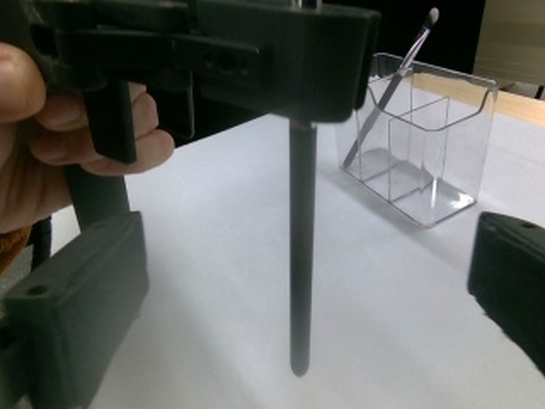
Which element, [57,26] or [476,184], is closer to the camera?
[57,26]

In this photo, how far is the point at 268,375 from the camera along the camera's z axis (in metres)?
0.219

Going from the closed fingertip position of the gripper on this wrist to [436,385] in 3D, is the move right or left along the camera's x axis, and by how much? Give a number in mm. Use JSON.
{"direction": "right", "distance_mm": 78}

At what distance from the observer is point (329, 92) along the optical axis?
0.272 feet

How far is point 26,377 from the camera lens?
5.9cm

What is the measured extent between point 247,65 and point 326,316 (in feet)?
0.644

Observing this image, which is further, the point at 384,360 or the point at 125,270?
the point at 384,360

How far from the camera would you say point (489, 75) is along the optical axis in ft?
4.917

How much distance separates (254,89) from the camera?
0.088m

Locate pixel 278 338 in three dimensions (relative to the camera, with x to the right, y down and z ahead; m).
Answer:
(0.004, 0.086, 0.238)

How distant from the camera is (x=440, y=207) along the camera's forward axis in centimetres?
28.7

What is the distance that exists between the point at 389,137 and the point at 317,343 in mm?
159

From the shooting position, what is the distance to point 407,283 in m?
0.252

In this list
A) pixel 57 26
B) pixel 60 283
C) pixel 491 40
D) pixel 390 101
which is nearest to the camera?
pixel 60 283

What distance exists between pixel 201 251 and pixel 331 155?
17.7 cm

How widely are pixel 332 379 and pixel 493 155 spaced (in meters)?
0.267

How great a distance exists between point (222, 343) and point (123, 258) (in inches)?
7.16

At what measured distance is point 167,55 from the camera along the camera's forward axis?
9.2 centimetres

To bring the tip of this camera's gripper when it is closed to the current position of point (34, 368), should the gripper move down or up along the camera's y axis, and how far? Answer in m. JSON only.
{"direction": "down", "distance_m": 0.020}

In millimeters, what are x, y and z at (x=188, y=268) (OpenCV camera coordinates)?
(-70, 53, 308)

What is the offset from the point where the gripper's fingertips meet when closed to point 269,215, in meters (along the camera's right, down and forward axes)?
(-0.012, 0.004, 0.232)

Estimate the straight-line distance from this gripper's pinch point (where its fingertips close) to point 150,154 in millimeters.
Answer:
85

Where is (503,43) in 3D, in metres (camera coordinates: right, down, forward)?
(0.885, -0.618, 1.401)

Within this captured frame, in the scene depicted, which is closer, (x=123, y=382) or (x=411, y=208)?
(x=123, y=382)

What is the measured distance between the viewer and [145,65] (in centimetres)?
9.3

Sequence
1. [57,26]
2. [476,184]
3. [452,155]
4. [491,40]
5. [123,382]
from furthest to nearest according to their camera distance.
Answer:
[491,40]
[476,184]
[452,155]
[123,382]
[57,26]

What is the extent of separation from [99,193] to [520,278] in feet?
0.521
